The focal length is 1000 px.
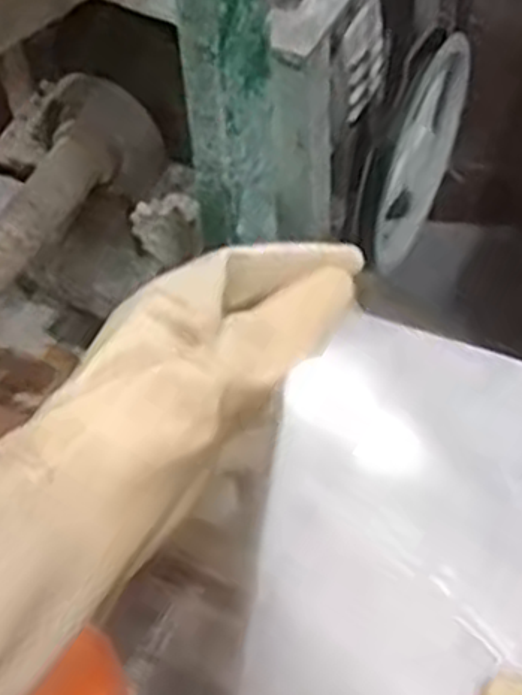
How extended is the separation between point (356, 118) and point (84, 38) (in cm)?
24.1

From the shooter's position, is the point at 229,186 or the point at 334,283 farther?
the point at 229,186

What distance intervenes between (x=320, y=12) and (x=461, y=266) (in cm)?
89.9

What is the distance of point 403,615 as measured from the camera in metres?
0.308

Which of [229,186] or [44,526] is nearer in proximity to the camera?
[44,526]

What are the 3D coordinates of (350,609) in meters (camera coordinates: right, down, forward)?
(0.028, 0.082, 0.305)

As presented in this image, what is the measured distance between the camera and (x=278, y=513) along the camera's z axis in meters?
0.320

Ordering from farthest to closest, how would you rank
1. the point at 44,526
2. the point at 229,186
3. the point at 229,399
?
the point at 229,186 → the point at 229,399 → the point at 44,526

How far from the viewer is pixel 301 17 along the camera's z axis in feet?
2.386

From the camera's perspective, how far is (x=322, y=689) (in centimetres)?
28.7

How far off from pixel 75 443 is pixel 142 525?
36mm

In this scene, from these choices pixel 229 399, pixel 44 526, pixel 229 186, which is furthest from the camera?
pixel 229 186

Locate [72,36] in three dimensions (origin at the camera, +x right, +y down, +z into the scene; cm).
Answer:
(-15.7, -25.8, 88.8)

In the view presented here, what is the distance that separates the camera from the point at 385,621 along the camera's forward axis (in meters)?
0.305

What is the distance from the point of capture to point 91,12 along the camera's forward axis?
879mm

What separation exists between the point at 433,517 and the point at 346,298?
8.5 centimetres

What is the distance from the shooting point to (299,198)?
31.53 inches

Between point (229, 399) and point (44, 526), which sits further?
point (229, 399)

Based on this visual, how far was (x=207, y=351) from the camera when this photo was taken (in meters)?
0.344

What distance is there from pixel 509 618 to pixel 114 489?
0.445 ft

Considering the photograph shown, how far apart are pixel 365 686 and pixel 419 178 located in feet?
2.287

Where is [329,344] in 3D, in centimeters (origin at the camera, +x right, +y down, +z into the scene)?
(2.5, 0.0, 36.1)

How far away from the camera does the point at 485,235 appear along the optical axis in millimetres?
1551
